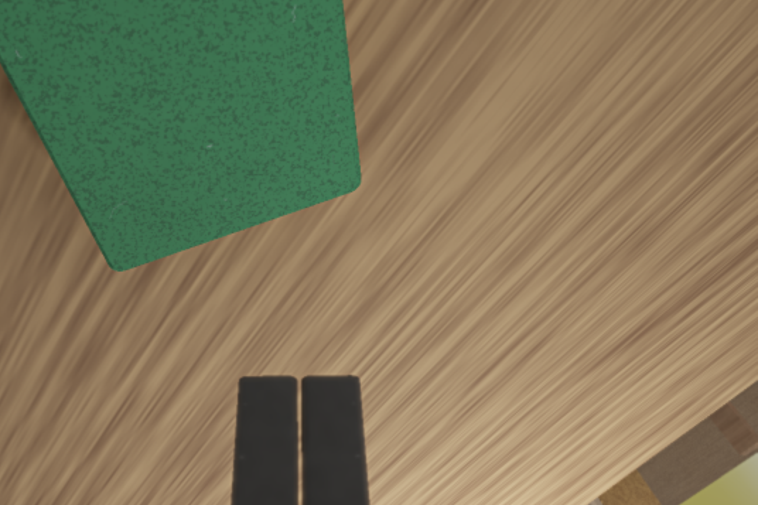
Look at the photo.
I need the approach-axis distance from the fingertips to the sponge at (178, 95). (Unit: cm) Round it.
9

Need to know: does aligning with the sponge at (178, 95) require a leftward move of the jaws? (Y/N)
Y

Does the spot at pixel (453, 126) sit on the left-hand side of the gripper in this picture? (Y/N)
N

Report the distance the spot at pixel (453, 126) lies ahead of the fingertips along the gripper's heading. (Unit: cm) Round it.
14

